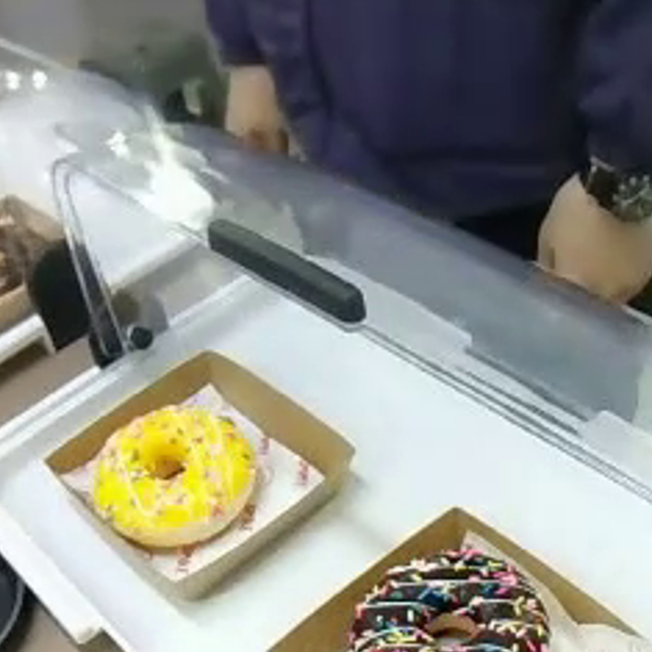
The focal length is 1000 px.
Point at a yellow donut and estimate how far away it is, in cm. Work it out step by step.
Position in the image: (170, 473)
Edges: (95, 478), (253, 478)
Span in pixels = 253 - 95 = 158 px
Real span: about 9.0 cm
Depth = focal length * real span / span in pixels = 1000 * 9.0 / 158 = 57.0 cm
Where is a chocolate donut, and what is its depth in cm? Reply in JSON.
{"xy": [453, 631], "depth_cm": 46.1}
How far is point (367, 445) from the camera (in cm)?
59.8
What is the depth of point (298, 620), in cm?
47.3
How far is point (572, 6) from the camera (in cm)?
65.7
